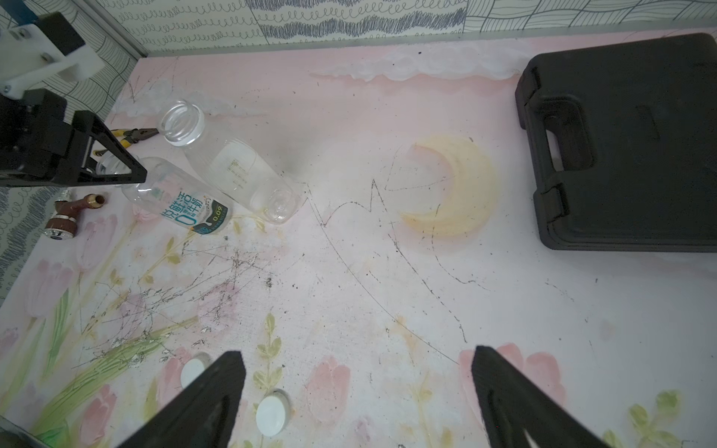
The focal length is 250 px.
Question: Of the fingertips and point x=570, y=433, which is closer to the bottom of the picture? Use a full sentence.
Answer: Point x=570, y=433 is nearer the bottom of the picture than the fingertips.

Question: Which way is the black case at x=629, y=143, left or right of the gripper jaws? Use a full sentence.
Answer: With respect to the fingers, the black case at x=629, y=143 is located on the right.

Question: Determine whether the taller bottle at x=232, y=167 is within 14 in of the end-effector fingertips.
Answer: Yes

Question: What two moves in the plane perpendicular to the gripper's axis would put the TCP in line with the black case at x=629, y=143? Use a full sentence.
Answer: The alignment correction needed for the black case at x=629, y=143 in the tool frame is 288 mm right and 36 mm up.

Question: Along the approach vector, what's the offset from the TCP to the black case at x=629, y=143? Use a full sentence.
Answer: Ignoring sideways offset, the black case at x=629, y=143 is ahead of the fingertips along the tool axis by 210 mm.

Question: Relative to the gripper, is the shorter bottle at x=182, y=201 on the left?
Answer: Yes

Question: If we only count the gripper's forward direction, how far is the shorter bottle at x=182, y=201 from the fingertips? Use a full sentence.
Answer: Counting only the direction the gripper points, the shorter bottle at x=182, y=201 is ahead of the jaw tips by 244 mm.

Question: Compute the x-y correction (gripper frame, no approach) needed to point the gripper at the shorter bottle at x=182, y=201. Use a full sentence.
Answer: The in-plane displacement from the gripper axis to the shorter bottle at x=182, y=201 amounts to 232 mm left and 42 mm down.

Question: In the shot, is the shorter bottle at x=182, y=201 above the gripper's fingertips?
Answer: Yes.

